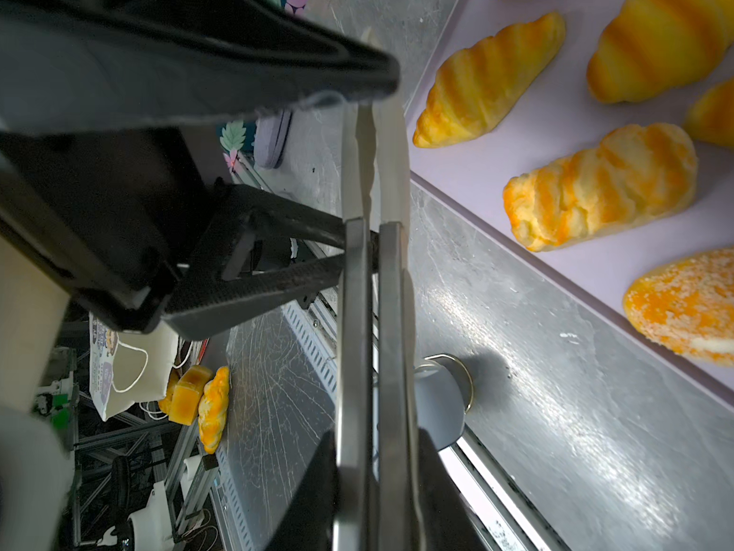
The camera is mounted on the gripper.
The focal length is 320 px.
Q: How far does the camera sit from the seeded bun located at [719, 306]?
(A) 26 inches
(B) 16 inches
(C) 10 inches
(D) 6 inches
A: D
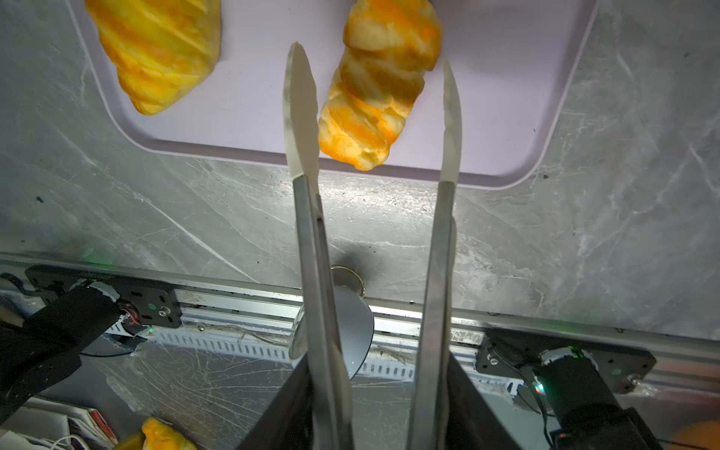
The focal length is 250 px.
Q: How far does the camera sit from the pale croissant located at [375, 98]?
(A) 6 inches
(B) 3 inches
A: A
